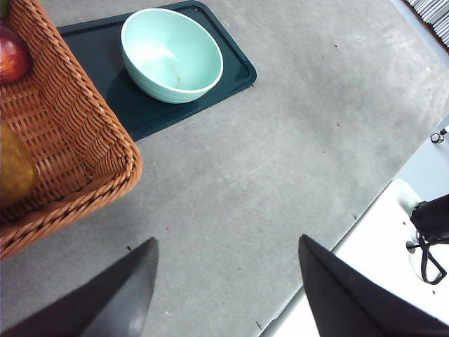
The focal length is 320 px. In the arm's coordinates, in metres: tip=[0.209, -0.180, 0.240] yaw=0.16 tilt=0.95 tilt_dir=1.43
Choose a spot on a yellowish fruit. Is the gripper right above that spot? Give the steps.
Yellowish fruit: pixel (12, 172)
Where the gripper would land: (142, 313)
Gap right in the image: about -0.109 m
Gap up in the image: about 0.069 m
Image right, in the arm's axes = (cos(yaw), sin(yaw)) = (cos(0.16), sin(0.16)) = (0.987, 0.159)
Image up, in the arm's axes = (-sin(yaw), cos(yaw)) = (-0.159, 0.987)
Move = gap right * image right + gap up * image up = -0.109 * (0.987, 0.159) + 0.069 * (-0.159, 0.987) = (-0.119, 0.051) m
New position = tip + move = (0.209, -0.180) + (-0.119, 0.051) = (0.090, -0.129) m
Distance to move = sqrt((-0.119)^2 + 0.051^2) = 0.129 m
Lined up (within 0.02 m)? 0.129 >= 0.02, so no
